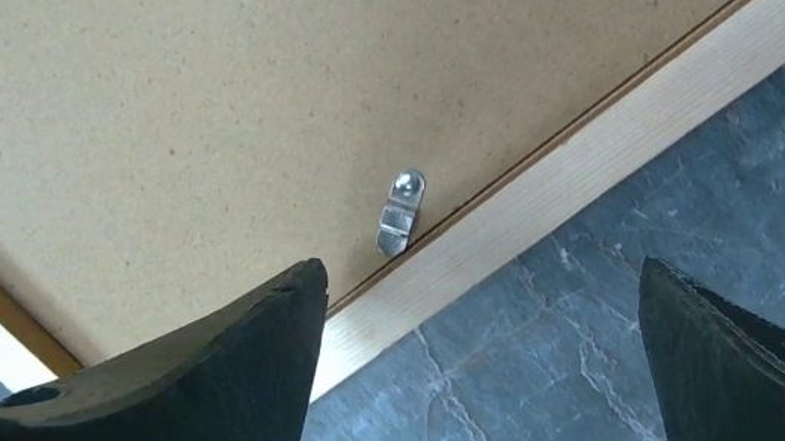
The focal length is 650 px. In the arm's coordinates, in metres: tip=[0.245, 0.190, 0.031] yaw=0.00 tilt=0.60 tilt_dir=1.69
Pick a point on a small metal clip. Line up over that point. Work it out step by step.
Small metal clip: at (397, 221)
Where the gripper would land: (484, 254)
Error right in the picture: about -0.022 m
Error up in the picture: about 0.007 m
Picture right, in the arm's axes = (cos(yaw), sin(yaw)) = (cos(0.00), sin(0.00)) = (1.000, 0.000)
Picture up, in the arm's axes = (-sin(yaw), cos(yaw)) = (0.000, 1.000)
Move = error right * picture right + error up * picture up = -0.022 * (1.000, 0.000) + 0.007 * (0.000, 1.000) = (-0.022, 0.007) m
New position = tip + move = (0.245, 0.190) + (-0.022, 0.007) = (0.223, 0.197) m
Length of the move = sqrt((-0.022)^2 + 0.007^2) = 0.023 m
Lined up before the move (within 0.02 m)? 0.023 >= 0.02, so no
